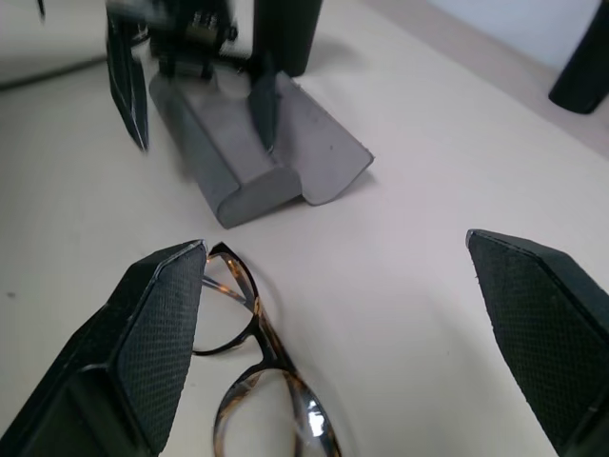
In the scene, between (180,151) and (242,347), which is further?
(180,151)

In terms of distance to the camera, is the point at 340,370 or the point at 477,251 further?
the point at 340,370

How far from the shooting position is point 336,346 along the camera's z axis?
0.19m

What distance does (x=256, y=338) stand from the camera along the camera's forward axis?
0.17m

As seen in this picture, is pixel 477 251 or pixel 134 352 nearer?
pixel 134 352

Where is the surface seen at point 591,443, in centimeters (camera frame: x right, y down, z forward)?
(4.8, 3.5, 6.2)

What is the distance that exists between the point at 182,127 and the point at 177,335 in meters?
0.21

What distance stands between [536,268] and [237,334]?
0.472ft

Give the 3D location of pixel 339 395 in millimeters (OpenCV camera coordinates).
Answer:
(18, 77, 174)

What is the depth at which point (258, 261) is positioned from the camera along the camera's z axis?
8.67 inches

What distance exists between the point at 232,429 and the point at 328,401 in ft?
0.14

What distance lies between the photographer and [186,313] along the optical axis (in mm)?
84

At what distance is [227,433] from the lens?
0.15 m

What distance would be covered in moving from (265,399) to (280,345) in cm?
2.6

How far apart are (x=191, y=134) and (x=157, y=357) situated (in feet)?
0.69

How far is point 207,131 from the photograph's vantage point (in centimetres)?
25.1

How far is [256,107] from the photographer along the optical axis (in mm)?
269

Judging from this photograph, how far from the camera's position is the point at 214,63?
0.28m

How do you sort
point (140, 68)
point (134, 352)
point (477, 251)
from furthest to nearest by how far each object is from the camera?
1. point (140, 68)
2. point (477, 251)
3. point (134, 352)

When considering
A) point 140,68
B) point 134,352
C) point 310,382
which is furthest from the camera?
point 140,68

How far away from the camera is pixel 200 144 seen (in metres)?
0.25

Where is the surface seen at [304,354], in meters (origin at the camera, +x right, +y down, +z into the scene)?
(0.002, 0.062, 0.185)

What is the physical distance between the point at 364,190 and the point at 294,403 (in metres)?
0.17
